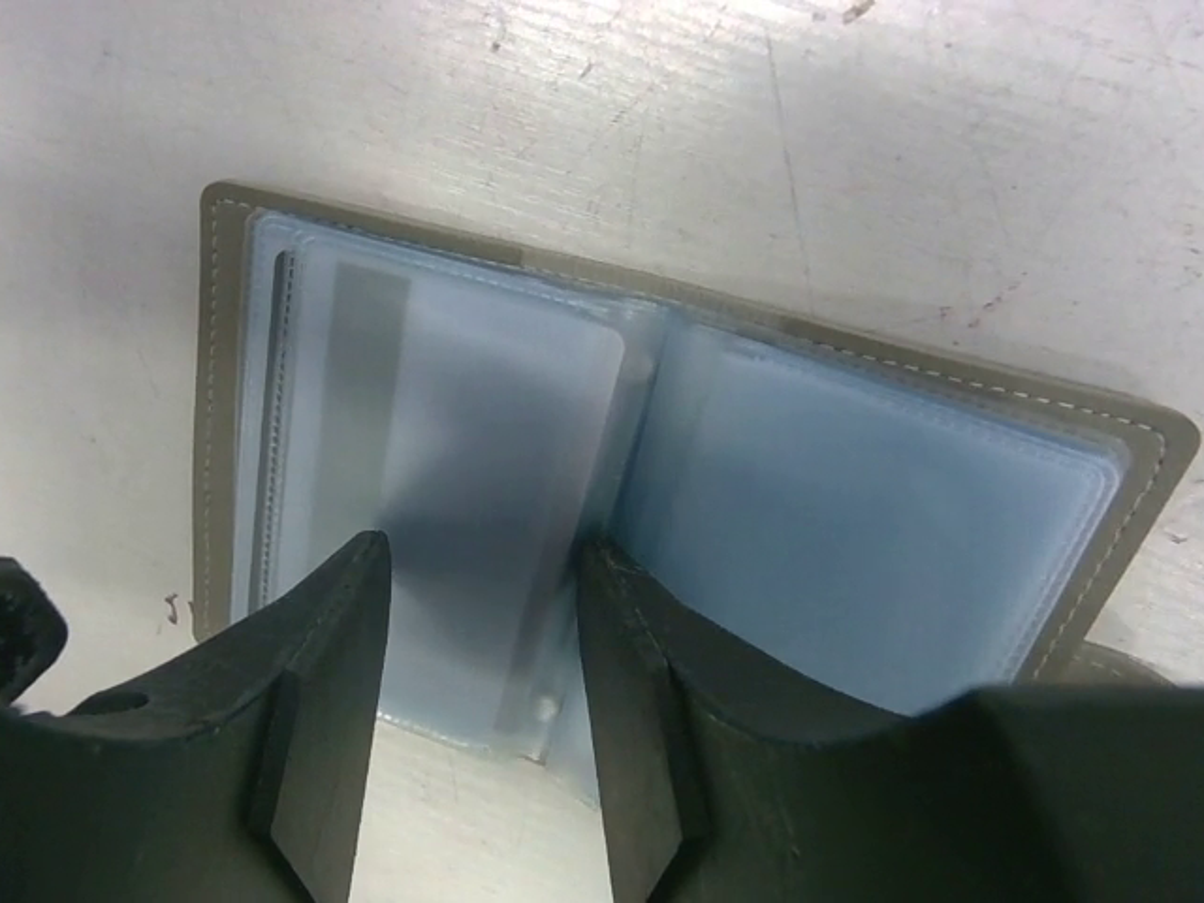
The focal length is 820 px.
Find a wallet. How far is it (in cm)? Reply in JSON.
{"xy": [482, 396], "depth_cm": 13.6}
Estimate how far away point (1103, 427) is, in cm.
12.1
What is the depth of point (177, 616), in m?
0.191
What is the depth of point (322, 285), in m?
0.137
